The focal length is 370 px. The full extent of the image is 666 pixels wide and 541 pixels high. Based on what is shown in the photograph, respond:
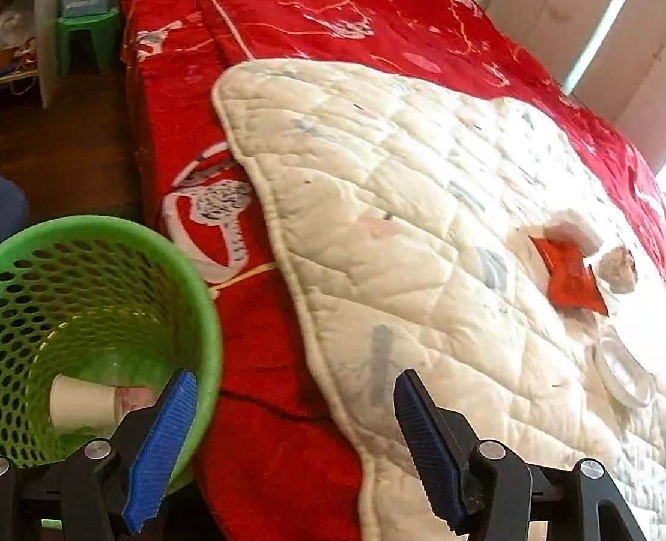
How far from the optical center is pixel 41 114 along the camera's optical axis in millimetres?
946

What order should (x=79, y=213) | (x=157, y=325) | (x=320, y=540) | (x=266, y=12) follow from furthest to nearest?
1. (x=79, y=213)
2. (x=266, y=12)
3. (x=157, y=325)
4. (x=320, y=540)

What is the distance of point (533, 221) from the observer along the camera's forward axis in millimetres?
395

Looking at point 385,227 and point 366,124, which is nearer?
point 385,227

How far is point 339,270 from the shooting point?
0.249 m

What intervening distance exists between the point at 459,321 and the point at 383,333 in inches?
2.07

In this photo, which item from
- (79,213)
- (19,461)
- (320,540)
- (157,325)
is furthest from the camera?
(79,213)

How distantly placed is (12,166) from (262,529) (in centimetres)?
122.6

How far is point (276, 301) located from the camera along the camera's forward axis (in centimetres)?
28.1

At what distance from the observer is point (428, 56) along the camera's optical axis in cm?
74.0

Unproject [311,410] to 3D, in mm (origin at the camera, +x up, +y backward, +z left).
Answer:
(-93, -235, 13)

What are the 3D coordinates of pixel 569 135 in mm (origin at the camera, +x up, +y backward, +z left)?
(395, -875, -704)

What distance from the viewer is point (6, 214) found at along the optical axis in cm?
27.7

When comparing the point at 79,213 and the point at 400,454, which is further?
the point at 79,213

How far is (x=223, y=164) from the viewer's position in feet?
1.196

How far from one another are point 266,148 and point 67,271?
0.785 feet

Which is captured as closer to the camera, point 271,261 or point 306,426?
point 306,426

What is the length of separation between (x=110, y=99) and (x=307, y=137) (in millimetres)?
1219

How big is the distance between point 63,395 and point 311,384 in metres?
0.314

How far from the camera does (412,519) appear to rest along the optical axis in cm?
17.0

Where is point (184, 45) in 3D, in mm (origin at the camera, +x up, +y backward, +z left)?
(414, -546, 260)

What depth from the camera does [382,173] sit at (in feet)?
0.997
